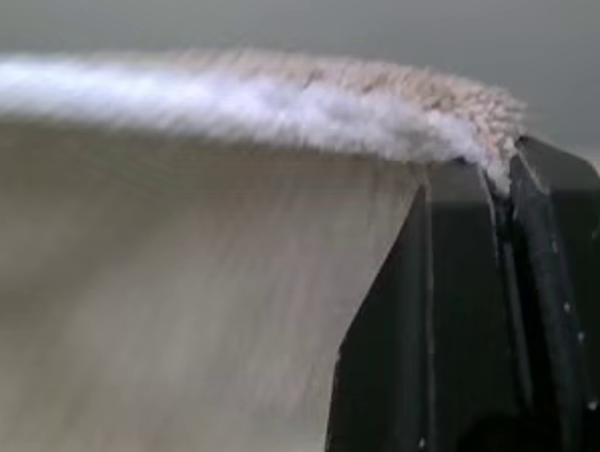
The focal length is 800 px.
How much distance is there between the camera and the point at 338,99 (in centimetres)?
10.2

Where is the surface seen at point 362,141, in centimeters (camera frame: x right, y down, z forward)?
(0.8, -1.1, 10.3)

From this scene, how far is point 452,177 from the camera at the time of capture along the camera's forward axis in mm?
84

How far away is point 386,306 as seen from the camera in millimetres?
68

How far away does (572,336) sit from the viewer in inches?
2.50

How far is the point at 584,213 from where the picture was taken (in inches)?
2.83

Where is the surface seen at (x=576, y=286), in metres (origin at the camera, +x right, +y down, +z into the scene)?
(0.024, 0.005, 0.066)

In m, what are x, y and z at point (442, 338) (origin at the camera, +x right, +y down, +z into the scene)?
(0.011, 0.009, 0.064)

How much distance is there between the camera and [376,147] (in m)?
0.103

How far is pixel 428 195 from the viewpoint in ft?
0.258

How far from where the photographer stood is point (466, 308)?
0.066 m

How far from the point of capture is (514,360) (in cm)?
6.4
